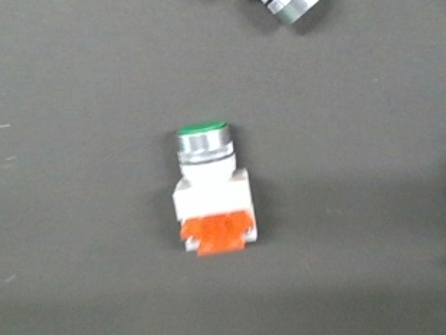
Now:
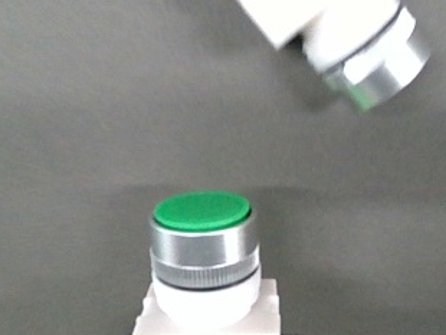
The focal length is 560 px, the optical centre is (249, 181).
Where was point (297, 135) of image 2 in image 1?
[255, 52]
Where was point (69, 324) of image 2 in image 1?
[113, 190]
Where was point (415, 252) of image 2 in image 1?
[336, 126]
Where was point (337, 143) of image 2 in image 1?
[281, 55]
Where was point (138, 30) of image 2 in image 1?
out of view
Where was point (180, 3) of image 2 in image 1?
out of view
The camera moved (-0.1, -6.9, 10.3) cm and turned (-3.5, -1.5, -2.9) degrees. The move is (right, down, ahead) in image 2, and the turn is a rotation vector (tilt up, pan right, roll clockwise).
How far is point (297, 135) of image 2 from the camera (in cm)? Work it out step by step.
Same point in image 1: (255, 52)
Lens distortion: small
Corrected for the turn = (255, 52) rotated by (3.5, 1.5, 2.9) degrees = (277, 16)
Disparity in y = 16 - 135 = -119 px
Pixels from centre = 16 - 181 = -165 px
Depth = (focal length * move down - pixels from centre * move ahead) / disparity = (560 * (-6.9) - (-165) * 10.3) / (-119) = (-3864 - (-1699.5)) / (-119) = -2164.5 / (-119) = 18.2 cm
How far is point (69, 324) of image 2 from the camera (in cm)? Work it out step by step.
Same point in image 1: (113, 190)
Lens distortion: small
Corrected for the turn = (113, 190) rotated by (3.5, 1.5, 2.9) degrees = (129, 149)
Disparity in y = 149 - 324 = -175 px
Pixels from centre = 149 - 181 = -32 px
Depth = (focal length * move down - pixels from centre * move ahead) / disparity = (560 * (-6.9) - (-32) * 10.3) / (-175) = (-3864 - (-329.6)) / (-175) = -3534.4 / (-175) = 20.2 cm
